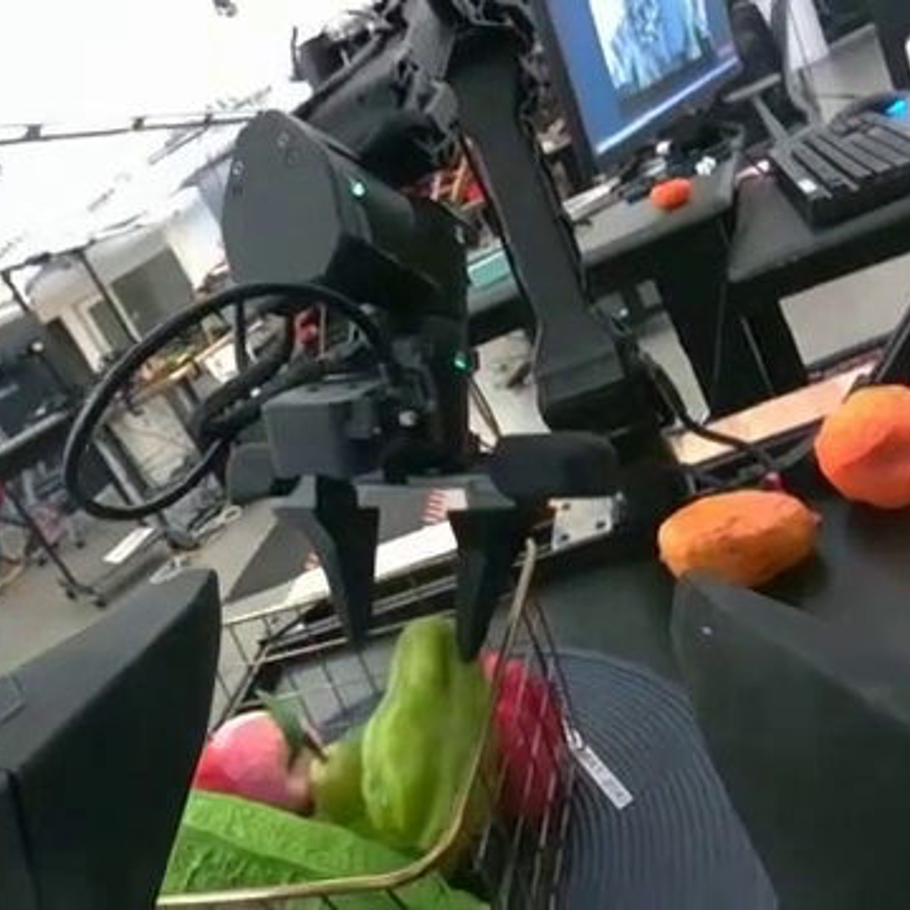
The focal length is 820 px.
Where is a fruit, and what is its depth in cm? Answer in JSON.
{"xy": [883, 446], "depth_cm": 48.7}
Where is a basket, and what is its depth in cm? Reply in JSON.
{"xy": [294, 666], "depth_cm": 70.8}
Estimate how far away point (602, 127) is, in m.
0.875
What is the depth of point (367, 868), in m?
0.350
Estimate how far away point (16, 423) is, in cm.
402.3
